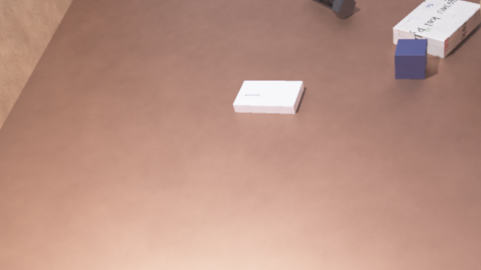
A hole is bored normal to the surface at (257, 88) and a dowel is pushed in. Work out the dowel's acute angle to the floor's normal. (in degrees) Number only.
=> 0
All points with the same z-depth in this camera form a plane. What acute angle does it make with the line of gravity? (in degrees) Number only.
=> 39
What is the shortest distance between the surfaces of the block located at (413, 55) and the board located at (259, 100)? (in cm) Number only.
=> 12
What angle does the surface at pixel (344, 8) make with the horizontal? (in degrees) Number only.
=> 89
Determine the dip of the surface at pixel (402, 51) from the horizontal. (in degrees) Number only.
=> 1
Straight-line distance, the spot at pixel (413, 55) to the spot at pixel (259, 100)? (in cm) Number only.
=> 20
